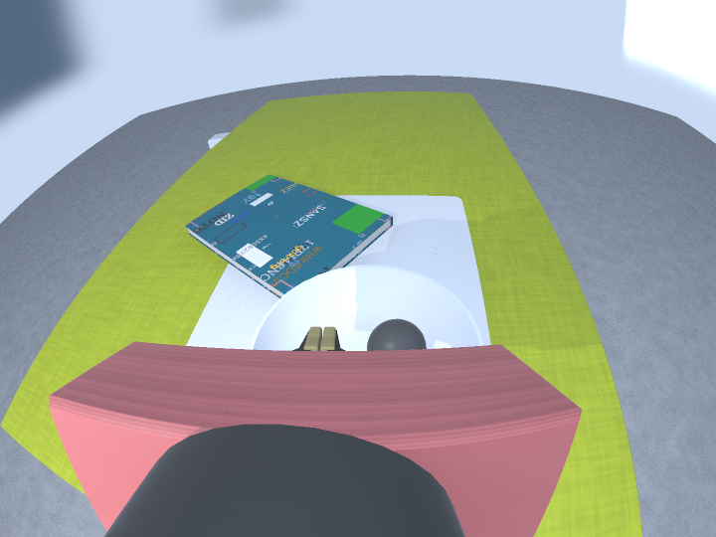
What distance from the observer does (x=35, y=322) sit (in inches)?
44.39

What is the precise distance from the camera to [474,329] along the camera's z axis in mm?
224

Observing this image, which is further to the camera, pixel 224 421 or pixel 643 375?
pixel 643 375

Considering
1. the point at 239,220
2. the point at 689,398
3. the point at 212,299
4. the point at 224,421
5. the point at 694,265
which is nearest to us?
the point at 224,421

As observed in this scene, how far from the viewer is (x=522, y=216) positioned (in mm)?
387

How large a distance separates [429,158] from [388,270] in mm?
316

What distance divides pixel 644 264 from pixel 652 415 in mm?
741

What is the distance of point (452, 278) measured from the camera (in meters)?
0.317

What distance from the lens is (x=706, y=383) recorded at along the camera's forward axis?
2.145 ft

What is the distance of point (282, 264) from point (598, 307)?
1.134m

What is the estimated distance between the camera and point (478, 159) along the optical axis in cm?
51.1

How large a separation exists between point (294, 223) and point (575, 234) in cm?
137.0

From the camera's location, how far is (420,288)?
26.9cm

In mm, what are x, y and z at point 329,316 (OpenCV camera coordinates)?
(-24, 40, 279)

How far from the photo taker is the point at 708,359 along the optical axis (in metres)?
0.711

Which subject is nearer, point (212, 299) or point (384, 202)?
point (212, 299)

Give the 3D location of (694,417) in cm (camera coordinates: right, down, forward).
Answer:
(105.6, 46.6, 59.4)

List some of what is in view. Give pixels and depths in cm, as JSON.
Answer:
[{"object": "ball", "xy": [396, 336], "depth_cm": 21.8}, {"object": "book", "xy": [287, 232], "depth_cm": 37.3}]
